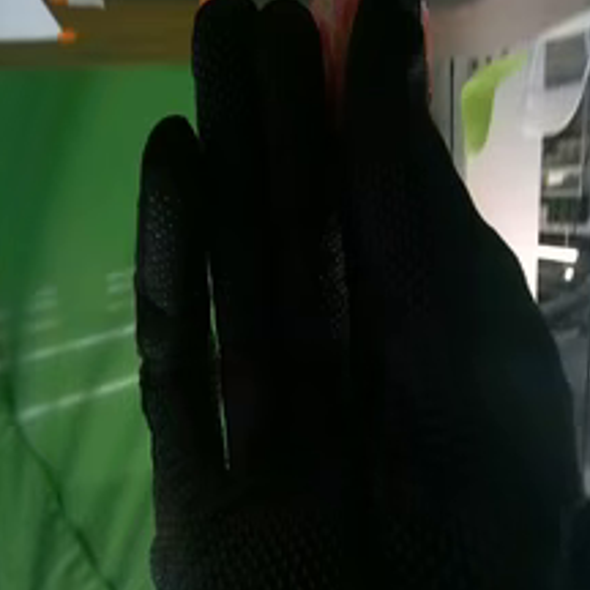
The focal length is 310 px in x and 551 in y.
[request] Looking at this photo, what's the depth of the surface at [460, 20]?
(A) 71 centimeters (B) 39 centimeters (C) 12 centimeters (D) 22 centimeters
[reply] (B)
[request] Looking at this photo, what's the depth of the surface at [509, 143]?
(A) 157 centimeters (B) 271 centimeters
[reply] (B)
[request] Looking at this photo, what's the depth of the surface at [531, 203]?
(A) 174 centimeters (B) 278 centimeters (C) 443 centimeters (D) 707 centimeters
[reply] (B)
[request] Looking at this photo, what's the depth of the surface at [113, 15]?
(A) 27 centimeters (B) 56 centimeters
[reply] (A)
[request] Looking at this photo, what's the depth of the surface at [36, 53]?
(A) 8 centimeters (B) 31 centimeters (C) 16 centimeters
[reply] (B)
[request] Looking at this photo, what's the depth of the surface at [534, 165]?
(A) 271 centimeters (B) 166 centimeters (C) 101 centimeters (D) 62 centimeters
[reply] (A)
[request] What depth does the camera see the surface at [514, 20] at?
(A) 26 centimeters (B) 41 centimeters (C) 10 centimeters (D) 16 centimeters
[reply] (B)
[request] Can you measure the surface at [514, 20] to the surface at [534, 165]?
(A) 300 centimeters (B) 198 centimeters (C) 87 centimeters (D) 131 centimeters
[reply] (A)
